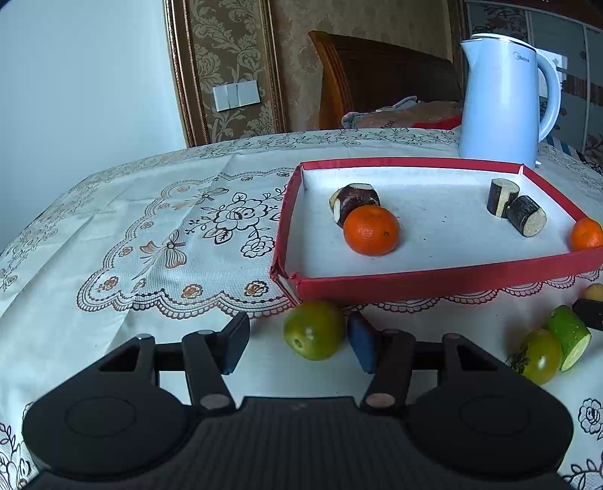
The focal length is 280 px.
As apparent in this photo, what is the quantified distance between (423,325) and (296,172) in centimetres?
20.2

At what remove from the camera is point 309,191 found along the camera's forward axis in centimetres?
32.3

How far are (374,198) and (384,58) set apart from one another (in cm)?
148.7

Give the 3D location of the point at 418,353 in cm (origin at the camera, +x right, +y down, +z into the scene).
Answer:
(4.3, 3.7, 9.0)

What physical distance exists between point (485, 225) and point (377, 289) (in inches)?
6.51

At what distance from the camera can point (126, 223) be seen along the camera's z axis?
1.054 ft

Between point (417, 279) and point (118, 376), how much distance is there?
15.8 centimetres

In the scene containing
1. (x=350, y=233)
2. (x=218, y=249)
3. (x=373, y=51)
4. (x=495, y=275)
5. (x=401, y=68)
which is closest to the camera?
(x=495, y=275)

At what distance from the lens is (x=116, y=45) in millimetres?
565

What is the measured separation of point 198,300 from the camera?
20.0 cm

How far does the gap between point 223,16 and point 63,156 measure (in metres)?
0.719

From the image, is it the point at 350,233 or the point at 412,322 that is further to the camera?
the point at 350,233

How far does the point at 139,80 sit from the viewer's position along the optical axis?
2.193 ft

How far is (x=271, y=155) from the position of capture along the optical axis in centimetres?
46.4

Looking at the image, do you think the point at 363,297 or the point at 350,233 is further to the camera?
the point at 350,233

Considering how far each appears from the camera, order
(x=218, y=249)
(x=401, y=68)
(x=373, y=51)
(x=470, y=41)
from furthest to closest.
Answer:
(x=401, y=68) > (x=373, y=51) > (x=470, y=41) > (x=218, y=249)

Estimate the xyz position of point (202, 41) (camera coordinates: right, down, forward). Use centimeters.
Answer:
(-31.1, -68.1, 69.5)

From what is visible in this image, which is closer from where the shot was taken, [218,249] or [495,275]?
[495,275]

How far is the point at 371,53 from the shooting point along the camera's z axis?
3.827 ft

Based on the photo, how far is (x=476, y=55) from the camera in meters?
0.293

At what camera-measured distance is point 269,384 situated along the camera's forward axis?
0.141 metres

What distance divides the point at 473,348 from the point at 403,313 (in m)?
0.095

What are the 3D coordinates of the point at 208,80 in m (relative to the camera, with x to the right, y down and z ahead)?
(-0.295, -0.561, 0.780)
